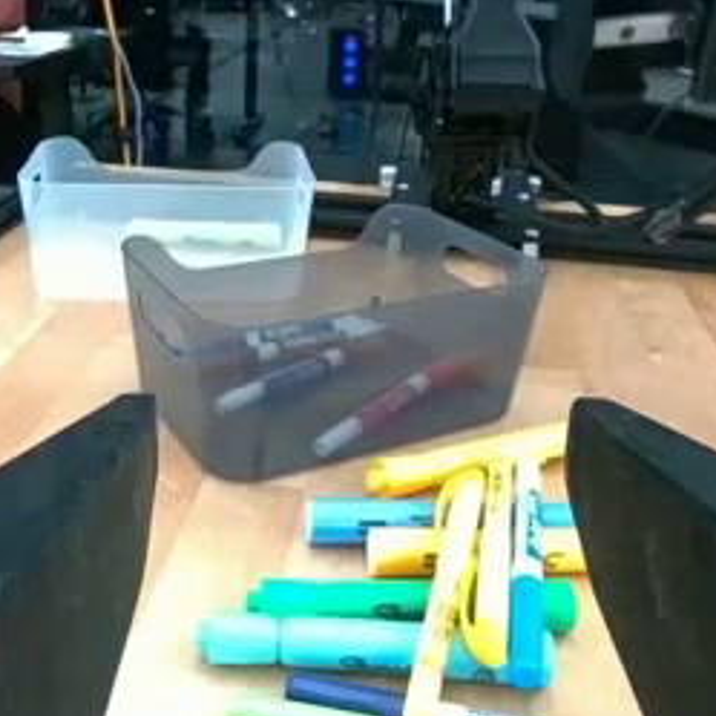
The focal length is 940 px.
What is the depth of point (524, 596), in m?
0.321
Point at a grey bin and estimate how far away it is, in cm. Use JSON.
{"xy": [395, 314], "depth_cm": 42.6}
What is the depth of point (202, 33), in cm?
354.5
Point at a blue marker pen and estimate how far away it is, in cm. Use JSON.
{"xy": [337, 645], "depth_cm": 31.4}
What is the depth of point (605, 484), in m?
0.095
